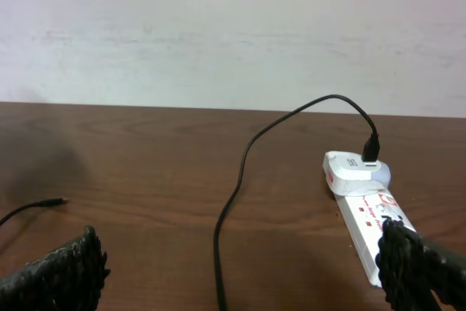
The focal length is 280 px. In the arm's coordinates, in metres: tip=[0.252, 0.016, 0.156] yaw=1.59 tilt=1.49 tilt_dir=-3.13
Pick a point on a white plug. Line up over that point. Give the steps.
White plug: pixel (359, 180)
Spot straight below the gripper: below the image
Gap right in the image ~ 0.145 m
Gap up in the image ~ 0.204 m
Image right, in the arm's axes = (cos(yaw), sin(yaw)) = (cos(1.59), sin(1.59)) = (-0.019, 1.000)
Image up, in the arm's axes = (-sin(yaw), cos(yaw)) = (-1.000, -0.019)
Move = gap right * image right + gap up * image up = 0.145 * (-0.019, 1.000) + 0.204 * (-1.000, -0.019) = (-0.207, 0.141) m
Goal = tip + move = (0.252, 0.016) + (-0.207, 0.141) = (0.045, 0.157) m
Distance to move = sqrt((-0.207)**2 + 0.141**2) = 0.250 m
Lined up to begin with (within 0.02 m)? 0.250 >= 0.02, so no
